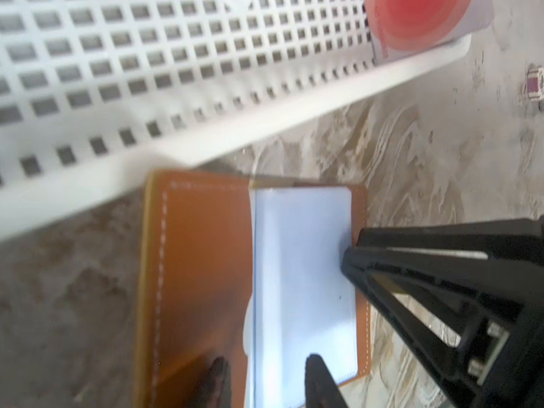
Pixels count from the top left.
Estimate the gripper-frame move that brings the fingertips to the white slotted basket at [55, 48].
6.4 centimetres left, 8.2 centimetres up and 4.5 centimetres forward
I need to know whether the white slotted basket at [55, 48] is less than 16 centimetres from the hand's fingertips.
yes
